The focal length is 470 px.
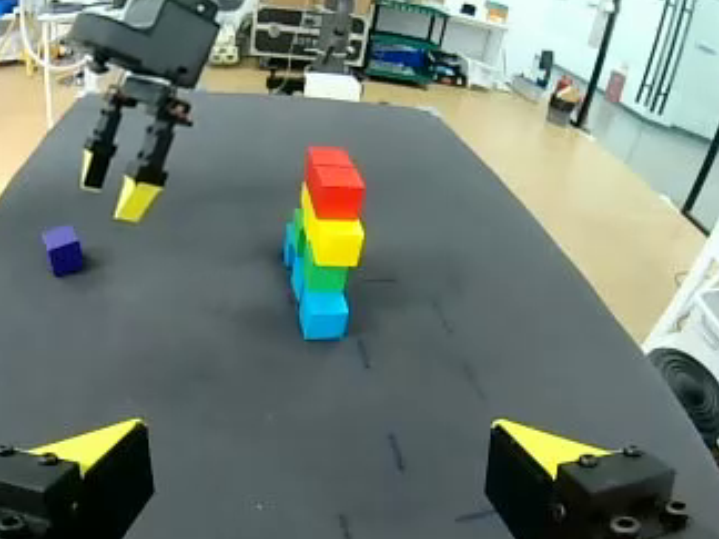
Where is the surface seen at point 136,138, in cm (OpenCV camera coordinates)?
(-30.8, -18.3, 58.3)

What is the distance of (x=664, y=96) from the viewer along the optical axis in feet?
10.49

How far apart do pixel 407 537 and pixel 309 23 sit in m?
3.81

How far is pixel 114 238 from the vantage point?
408 mm

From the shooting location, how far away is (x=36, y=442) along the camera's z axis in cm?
23.1

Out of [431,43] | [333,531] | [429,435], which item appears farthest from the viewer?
[431,43]

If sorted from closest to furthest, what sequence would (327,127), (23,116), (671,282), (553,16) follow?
(327,127), (671,282), (23,116), (553,16)

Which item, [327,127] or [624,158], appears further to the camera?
[624,158]

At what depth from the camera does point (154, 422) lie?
27.0cm

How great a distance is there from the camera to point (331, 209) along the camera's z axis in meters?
0.33

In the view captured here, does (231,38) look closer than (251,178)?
No

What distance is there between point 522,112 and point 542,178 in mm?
1607

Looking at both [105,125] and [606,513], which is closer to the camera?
[606,513]

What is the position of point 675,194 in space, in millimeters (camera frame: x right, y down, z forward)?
(2604, -608, 3185)

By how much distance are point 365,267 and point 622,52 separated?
14.681ft

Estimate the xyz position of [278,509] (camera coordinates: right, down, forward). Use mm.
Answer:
(-46, 139, 244)

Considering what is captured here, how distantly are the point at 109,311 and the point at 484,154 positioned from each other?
2.93 metres

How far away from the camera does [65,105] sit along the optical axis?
2.49 metres

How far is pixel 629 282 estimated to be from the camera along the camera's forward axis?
80.30 inches

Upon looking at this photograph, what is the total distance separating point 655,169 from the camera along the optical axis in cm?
338.4

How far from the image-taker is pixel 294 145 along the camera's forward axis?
64.2 cm

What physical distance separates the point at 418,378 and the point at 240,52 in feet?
13.23

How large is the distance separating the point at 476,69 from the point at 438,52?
47.7 cm
